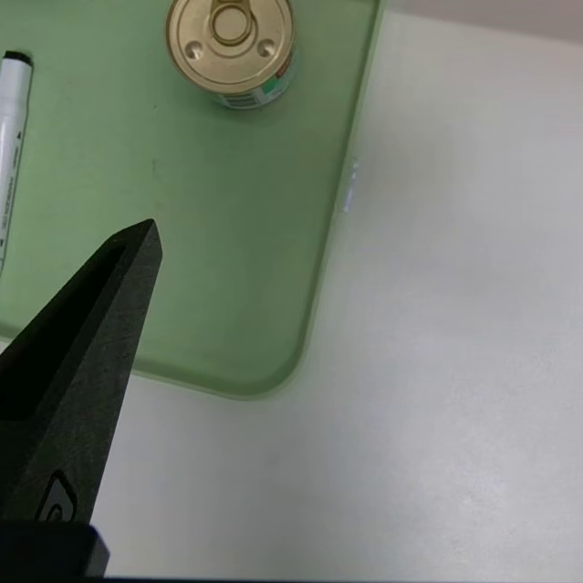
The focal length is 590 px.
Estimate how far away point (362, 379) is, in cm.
32.2
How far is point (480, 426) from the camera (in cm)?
31.5
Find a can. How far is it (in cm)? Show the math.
Pixel: (231, 16)
Edges: (166, 36), (294, 36)
Size in pixels = 294 - 166 = 128 px
True size ~ 6.5 cm
Distance from the camera = focal length * true size / size in pixels = 590 * 6.5 / 128 = 30.0 cm
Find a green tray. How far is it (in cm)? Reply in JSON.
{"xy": [138, 153], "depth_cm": 33.6}
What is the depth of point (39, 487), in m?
0.069
